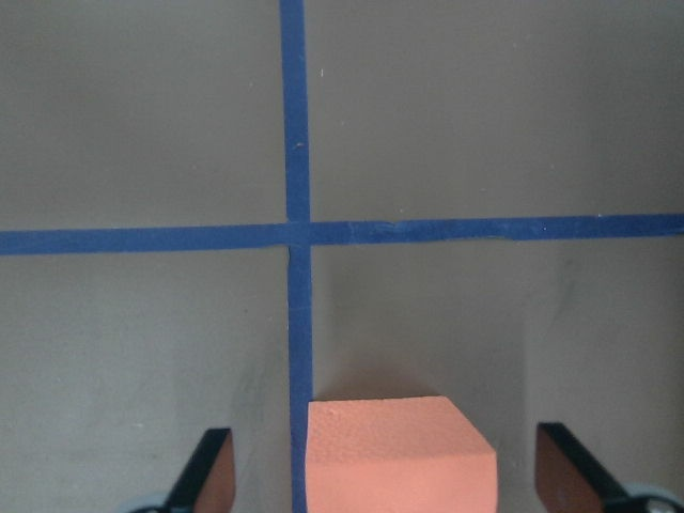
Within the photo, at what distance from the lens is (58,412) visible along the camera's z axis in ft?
0.676

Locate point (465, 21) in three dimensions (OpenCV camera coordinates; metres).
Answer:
(0.051, -0.099, 0.208)

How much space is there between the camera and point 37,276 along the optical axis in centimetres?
20.4

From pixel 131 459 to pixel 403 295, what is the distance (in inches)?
5.25

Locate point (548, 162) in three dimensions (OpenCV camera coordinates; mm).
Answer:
(87, -41, 211)

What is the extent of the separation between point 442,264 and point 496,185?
0.133 feet

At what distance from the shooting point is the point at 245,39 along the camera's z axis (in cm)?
20.5

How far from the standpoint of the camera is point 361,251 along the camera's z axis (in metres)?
0.209

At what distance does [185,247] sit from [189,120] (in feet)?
0.172

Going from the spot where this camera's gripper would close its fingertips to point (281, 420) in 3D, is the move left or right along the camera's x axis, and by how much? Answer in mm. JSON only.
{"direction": "left", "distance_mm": 38}

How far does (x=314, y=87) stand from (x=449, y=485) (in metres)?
0.157

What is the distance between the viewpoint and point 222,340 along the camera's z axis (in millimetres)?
208

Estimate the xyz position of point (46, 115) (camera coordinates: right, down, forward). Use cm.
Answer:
(-12.2, -5.8, 20.3)

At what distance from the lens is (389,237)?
0.209 metres

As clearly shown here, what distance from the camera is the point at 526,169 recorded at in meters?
0.211

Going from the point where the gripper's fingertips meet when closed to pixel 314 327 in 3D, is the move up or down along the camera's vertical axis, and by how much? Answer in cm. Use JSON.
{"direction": "up", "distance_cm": 2.9}

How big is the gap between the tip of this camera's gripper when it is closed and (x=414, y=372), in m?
0.055

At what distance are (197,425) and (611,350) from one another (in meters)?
0.180

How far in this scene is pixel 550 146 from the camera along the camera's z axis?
0.692 feet

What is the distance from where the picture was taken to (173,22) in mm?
203

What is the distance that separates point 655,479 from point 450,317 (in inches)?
4.60

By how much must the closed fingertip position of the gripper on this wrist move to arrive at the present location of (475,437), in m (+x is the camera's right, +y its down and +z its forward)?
(0.032, 0.003, 0.008)
